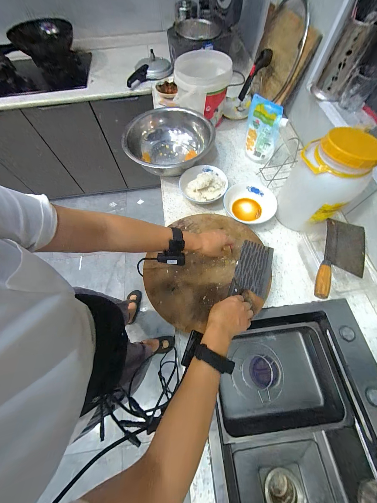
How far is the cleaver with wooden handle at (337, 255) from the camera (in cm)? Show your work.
Edge pixels: (340, 221), (325, 299)
True size: about 21.1 cm
Size in pixels = sqrt((340 - 325)^2 + (299 - 221)^2) = 79 px
Focal length: about 180 px
Distance = focal length * true size / size in pixels = 180 * 21.1 / 79 = 48.1 cm
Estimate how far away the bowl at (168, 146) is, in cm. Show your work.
Edge pixels: (121, 140), (214, 140)
True size: about 38.6 cm
Size in pixels = 214 - 121 = 93 px
Distance = focal length * true size / size in pixels = 180 * 38.6 / 93 = 74.7 cm
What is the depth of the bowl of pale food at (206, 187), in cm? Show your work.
Edge pixels: (178, 185), (228, 185)
True size: about 18.6 cm
Size in pixels = 228 - 178 = 50 px
Distance = focal length * true size / size in pixels = 180 * 18.6 / 50 = 67.0 cm
